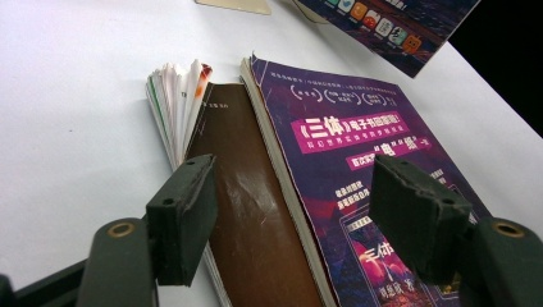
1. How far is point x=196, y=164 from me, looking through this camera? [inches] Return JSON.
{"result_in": 3.6}
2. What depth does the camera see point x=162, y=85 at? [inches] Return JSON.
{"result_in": 5.8}
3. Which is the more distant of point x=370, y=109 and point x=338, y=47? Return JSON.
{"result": "point x=338, y=47"}
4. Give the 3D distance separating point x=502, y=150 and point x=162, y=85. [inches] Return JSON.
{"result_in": 15.6}
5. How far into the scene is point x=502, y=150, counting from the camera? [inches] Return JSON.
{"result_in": 13.4}
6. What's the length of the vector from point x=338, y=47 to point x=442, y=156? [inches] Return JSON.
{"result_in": 6.2}
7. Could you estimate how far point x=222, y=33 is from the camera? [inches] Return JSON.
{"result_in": 9.3}
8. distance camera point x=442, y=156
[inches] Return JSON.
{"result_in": 10.0}
